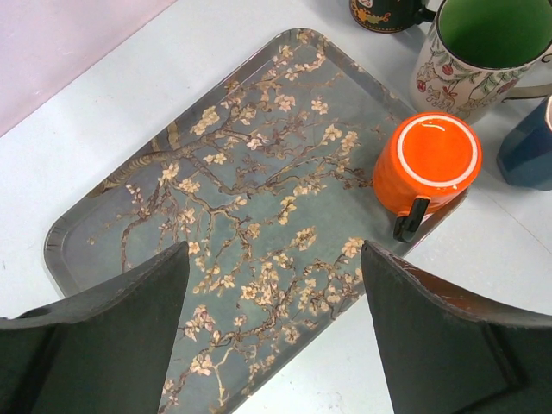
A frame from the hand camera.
Using the blue mug near (523,159) as the anchor, say whether the dark cup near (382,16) is right or left of it in the image. -> Left.
Based on the image, is the orange mug near (428,163) less than 0.13 m across? Return a boolean. -> True
Which lateral direction should the orange mug near (428,163) be displaced in so that it is horizontally centred in the frame, the camera remaining stationary? -> Left.
Going by the photo, to move the black handle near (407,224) to where the blue mug near (523,159) is, would you go right or left? -> Right.
To reach the blue mug near (523,159) in this image, which way should the dark cup go vertically? -> Down.
